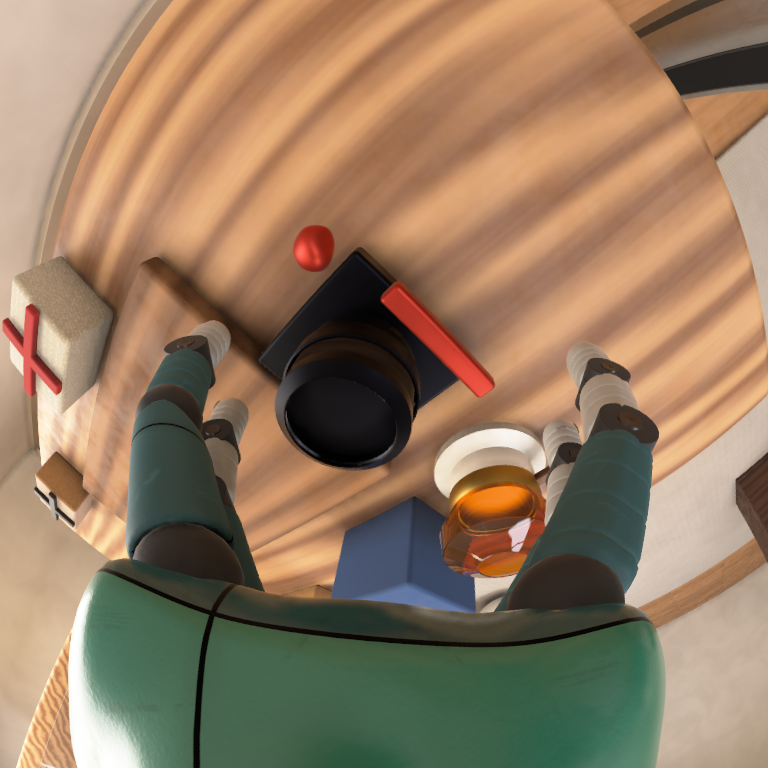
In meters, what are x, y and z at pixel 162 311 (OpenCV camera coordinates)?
(-0.151, -0.049, 0.201)

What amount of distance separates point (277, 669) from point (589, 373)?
0.11m

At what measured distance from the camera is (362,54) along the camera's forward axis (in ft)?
0.42

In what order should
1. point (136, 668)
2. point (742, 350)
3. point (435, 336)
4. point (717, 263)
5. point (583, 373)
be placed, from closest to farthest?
point (136, 668) < point (583, 373) < point (435, 336) < point (717, 263) < point (742, 350)

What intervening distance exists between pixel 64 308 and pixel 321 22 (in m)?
0.27

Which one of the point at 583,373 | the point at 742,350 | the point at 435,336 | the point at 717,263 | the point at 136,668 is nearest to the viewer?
the point at 136,668

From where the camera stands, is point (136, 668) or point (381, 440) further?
point (381, 440)

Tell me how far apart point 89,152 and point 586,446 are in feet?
1.13

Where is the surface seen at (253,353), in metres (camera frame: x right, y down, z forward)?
(-0.088, -0.020, 0.223)

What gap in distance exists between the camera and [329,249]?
4.33 inches

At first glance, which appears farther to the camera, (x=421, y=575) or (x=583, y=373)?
(x=421, y=575)

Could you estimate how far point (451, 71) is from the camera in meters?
0.13

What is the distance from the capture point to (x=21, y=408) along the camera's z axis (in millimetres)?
1314

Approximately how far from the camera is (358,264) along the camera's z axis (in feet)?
0.59

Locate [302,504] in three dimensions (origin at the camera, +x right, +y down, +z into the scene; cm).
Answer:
(-7.2, 10.7, 29.0)

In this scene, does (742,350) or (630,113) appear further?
(742,350)

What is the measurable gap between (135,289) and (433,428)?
240 millimetres

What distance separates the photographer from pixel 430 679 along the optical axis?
0.02 m

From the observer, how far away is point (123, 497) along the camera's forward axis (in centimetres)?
35.0

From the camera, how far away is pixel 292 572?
420 millimetres

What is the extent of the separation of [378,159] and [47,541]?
290.1cm

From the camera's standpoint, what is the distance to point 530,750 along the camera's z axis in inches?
0.63

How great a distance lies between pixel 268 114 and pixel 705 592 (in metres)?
4.74
